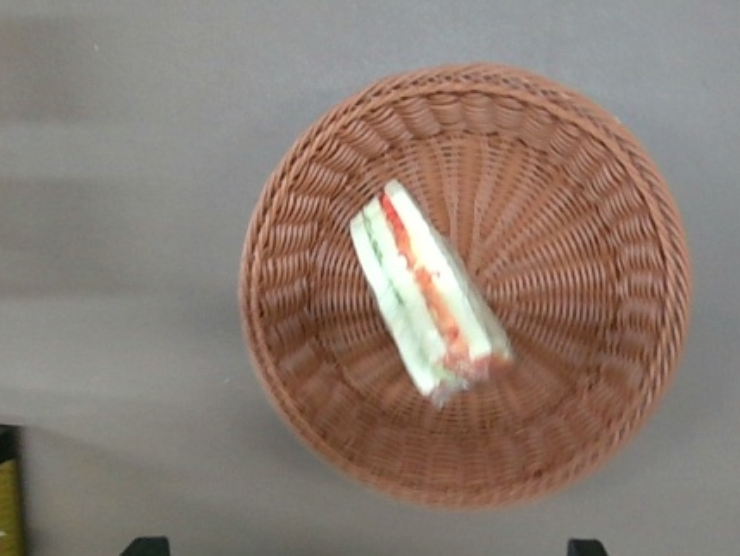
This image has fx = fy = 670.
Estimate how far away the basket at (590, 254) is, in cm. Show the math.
Physical size ≈ 29.2 cm
Opposite edges: (280, 411), (651, 163)
Size in the image = √((651 - 280)² + (411 - 163)²) = 446 px
Depth = focal length · physical size / size in the image = 670 · 29.2 / 446 = 43.9 cm
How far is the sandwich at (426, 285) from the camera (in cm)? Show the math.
Physical size ≈ 5.7 cm
Opposite edges: (379, 314), (460, 265)
Size in the image = √((460 - 379)² + (314 - 265)²) = 95 px
Depth = focal length · physical size / size in the image = 670 · 5.7 / 95 = 40.2 cm
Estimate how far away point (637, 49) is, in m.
0.45
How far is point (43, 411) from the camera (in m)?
0.53
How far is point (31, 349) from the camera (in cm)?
52.0
